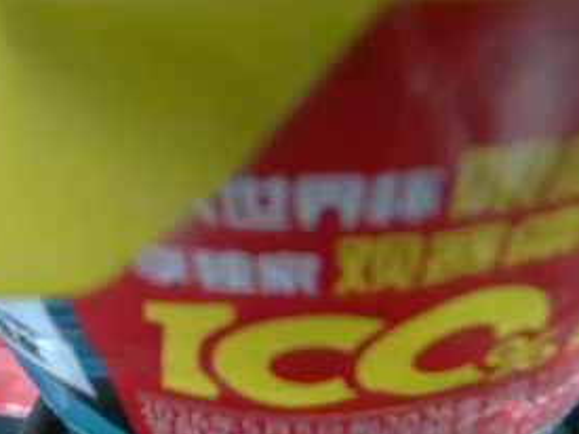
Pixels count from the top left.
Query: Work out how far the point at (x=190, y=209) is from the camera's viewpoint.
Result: The camera is 1.4 in from the point at (x=190, y=209).
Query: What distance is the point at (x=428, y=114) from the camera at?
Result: Maybe 1.3 in.
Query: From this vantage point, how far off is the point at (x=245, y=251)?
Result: It's roughly 1.4 in from the lens.
